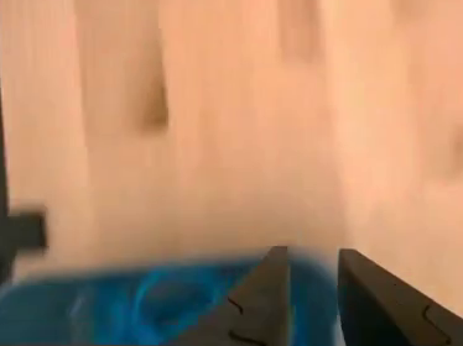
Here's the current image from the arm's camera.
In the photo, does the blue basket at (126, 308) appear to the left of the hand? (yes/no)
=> Yes
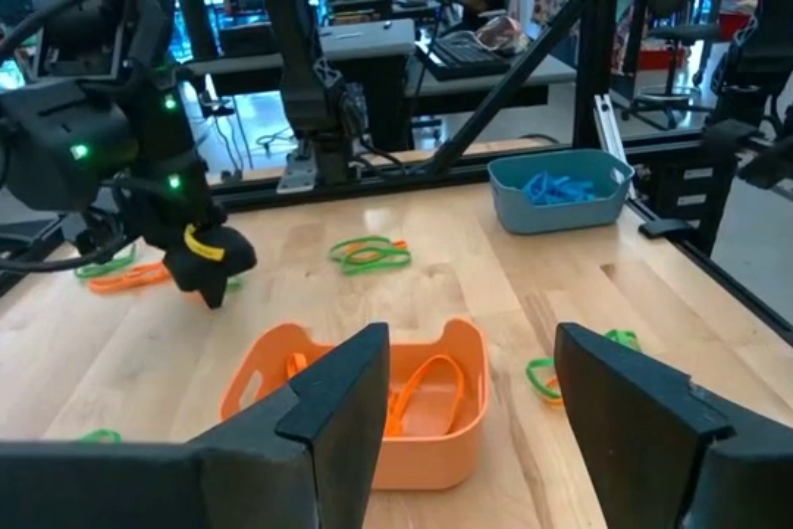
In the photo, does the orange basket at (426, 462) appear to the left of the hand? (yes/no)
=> Yes
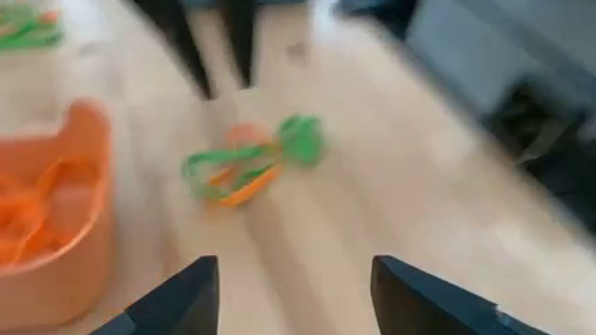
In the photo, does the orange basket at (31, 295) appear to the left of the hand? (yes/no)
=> Yes
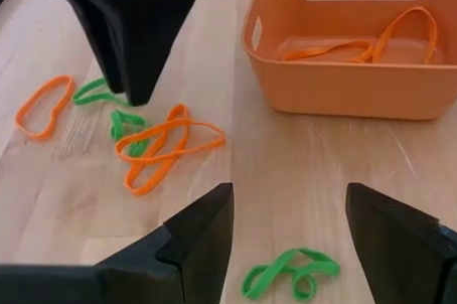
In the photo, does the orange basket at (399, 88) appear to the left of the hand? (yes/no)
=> No
